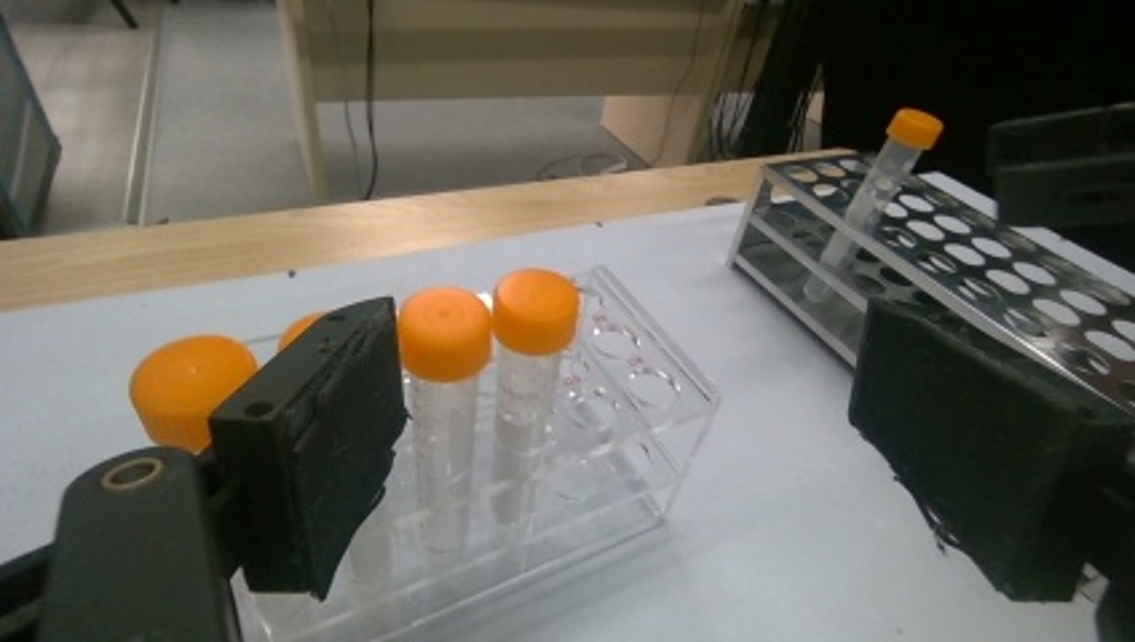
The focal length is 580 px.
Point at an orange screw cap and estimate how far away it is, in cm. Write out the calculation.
Location: (534, 298)
Endpoints: (535, 268), (535, 354)
Apparent size = 354 - 268 = 86 px
True size ≈ 2.2 cm
Distance from the camera = focal length * true size / apparent size = 580 * 2.2 / 86 = 14.8 cm
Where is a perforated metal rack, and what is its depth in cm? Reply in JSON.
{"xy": [940, 258], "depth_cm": 28.4}
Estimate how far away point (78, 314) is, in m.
0.275
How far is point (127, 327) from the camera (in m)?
0.273
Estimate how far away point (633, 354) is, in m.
0.202
